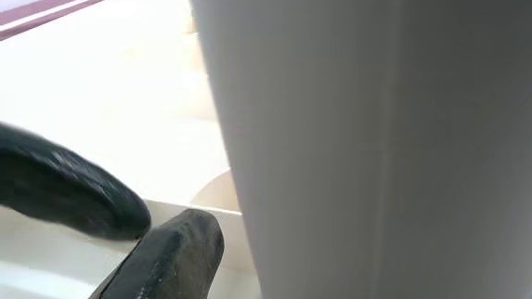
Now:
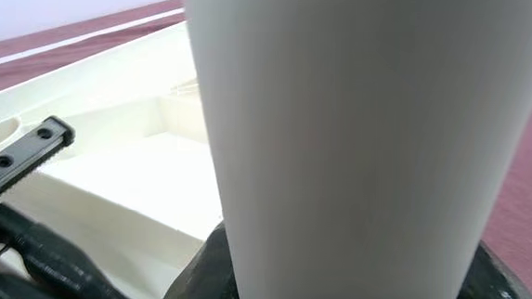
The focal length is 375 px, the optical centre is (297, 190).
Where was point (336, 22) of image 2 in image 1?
out of view
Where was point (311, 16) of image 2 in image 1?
out of view
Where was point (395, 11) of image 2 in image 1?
out of view
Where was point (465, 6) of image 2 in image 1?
out of view
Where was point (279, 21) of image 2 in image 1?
out of view
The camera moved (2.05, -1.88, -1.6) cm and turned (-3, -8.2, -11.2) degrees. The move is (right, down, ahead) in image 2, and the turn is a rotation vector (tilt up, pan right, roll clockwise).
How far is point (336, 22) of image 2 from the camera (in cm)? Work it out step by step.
Match in image 1: out of view, so can't triangulate
Depth ~ 3.9 cm
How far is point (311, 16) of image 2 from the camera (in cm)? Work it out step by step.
Match in image 1: out of view, so can't triangulate
Depth ~ 3.9 cm
